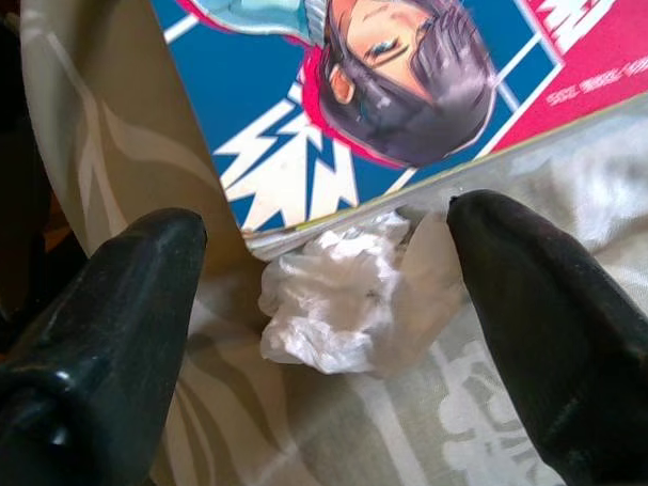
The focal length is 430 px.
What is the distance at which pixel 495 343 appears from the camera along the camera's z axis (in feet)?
0.288

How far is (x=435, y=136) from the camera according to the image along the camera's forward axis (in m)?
0.096

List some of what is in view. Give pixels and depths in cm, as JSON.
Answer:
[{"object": "crumpled white tissue", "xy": [327, 307], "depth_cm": 9.7}]

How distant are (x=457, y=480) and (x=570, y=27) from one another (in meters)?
0.109

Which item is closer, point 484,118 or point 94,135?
point 484,118

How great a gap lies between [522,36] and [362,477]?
11.0 centimetres

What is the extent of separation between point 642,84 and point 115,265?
0.386 feet

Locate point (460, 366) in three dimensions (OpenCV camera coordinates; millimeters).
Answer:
(32, 29, 100)

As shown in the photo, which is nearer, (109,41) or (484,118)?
(484,118)

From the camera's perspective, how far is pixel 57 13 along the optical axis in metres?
0.144

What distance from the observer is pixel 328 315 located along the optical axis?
0.096 m

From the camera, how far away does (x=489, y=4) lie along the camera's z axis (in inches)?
4.00

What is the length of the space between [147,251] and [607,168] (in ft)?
0.353

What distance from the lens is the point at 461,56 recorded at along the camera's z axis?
99mm

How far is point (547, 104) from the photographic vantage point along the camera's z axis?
0.320 feet

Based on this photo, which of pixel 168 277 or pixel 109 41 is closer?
pixel 168 277

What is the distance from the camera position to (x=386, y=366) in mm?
97

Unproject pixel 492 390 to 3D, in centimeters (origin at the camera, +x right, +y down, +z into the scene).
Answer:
(3.9, 3.4, 9.8)
